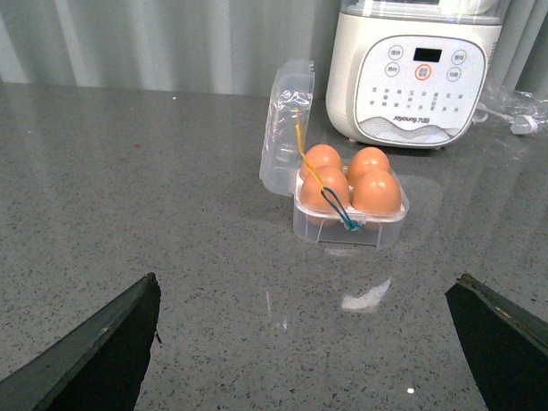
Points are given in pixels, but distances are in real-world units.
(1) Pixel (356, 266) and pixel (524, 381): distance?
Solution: I'd say 8.7 inches.
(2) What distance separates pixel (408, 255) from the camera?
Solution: Estimated at 12.2 inches.
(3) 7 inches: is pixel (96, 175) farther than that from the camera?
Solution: yes
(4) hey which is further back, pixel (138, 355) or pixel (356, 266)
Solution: Farther: pixel (356, 266)
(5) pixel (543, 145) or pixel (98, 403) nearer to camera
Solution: Closer: pixel (98, 403)
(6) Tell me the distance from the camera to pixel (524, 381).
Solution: Roughly 2.9 inches from the viewpoint.
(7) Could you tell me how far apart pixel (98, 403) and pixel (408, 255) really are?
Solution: The distance is about 11.2 inches.
